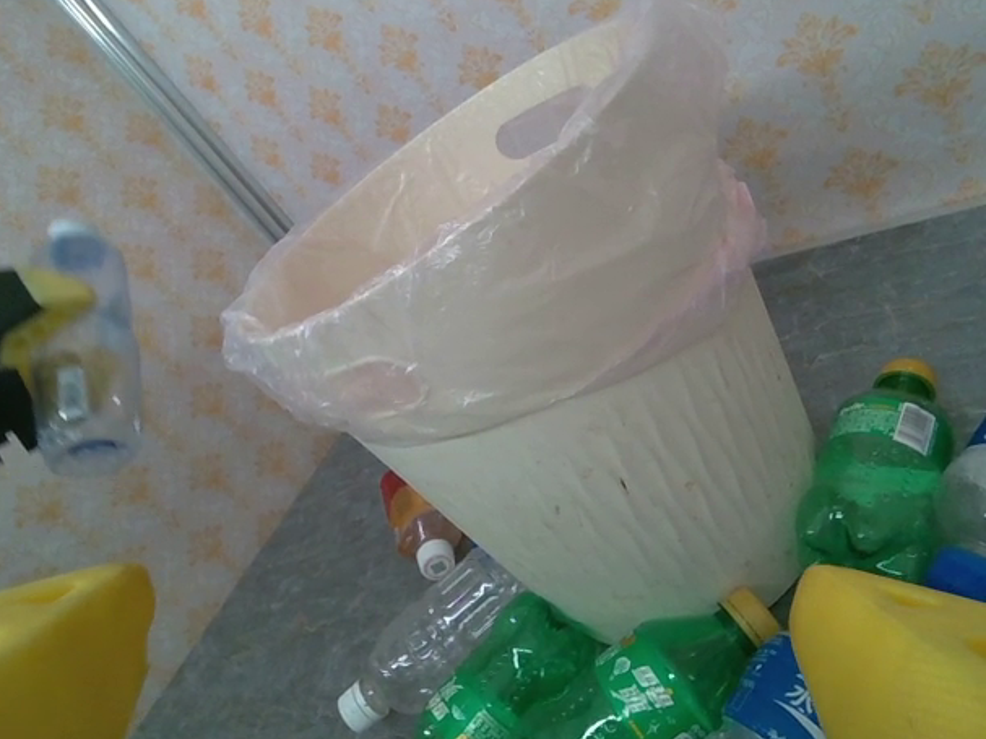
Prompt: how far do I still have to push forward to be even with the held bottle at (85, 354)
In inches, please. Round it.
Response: About 10 in.

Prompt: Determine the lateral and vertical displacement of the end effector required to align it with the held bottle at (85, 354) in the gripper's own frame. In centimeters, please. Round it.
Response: 22 cm to the left, 8 cm down.

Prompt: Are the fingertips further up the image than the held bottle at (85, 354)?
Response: No.

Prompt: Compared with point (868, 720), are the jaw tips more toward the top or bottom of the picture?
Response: Top.

